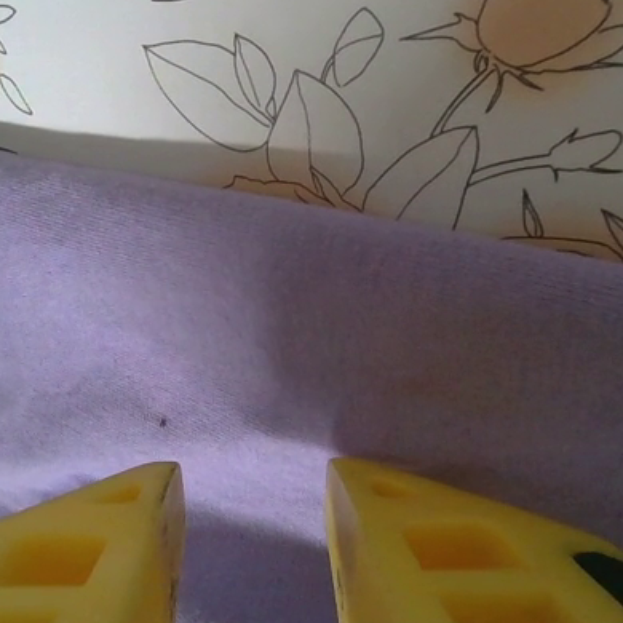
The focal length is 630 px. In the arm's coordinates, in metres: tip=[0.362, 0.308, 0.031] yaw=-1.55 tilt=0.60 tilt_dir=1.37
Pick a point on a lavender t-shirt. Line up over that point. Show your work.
Lavender t-shirt: at (210, 329)
Going straight down, the gripper lands at: (286, 455)
Offset right in the picture ≈ -0.015 m
Offset up in the picture ≈ 0.019 m
Picture right, in the arm's axes = (cos(yaw), sin(yaw)) = (cos(-1.55), sin(-1.55)) = (0.021, -1.000)
Picture up, in the arm's axes = (-sin(yaw), cos(yaw)) = (1.000, 0.021)
Move = offset right × picture right + offset up × picture up = -0.015 × (0.021, -1.000) + 0.019 × (1.000, 0.021) = (0.019, 0.015) m
New position = tip + move = (0.362, 0.308) + (0.019, 0.015) = (0.381, 0.323) m
Length of the move = √(0.019² + 0.015²) = 0.024 m
Already lined up (within 0.02 m)? 0.024 ≥ 0.02, so no
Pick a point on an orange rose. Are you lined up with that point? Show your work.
Orange rose: at (547, 3)
Going straight down, the gripper lands at: (286, 455)
Offset right in the picture ≈ 0.029 m
Offset up in the picture ≈ 0.067 m
Picture right, in the arm's axes = (cos(yaw), sin(yaw)) = (cos(-1.55), sin(-1.55)) = (0.021, -1.000)
Picture up, in the arm's axes = (-sin(yaw), cos(yaw)) = (1.000, 0.021)
Move = offset right × picture right + offset up × picture up = 0.029 × (0.021, -1.000) + 0.067 × (1.000, 0.021) = (0.068, -0.028) m
New position = tip + move = (0.362, 0.308) + (0.068, -0.028) = (0.430, 0.280) m
Length of the move = √(0.068² + (-0.028)²) = 0.074 m
Lined up (within 0.02 m)? 0.074 ≥ 0.02, so no
